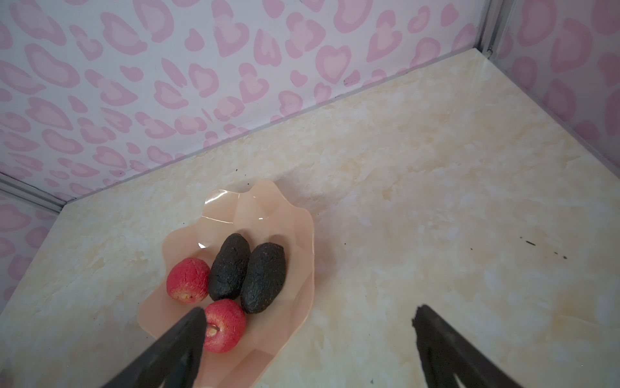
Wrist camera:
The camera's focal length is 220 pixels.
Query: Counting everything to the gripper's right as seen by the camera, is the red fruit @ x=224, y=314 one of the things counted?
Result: No
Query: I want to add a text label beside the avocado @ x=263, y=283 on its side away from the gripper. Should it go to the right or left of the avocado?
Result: Left
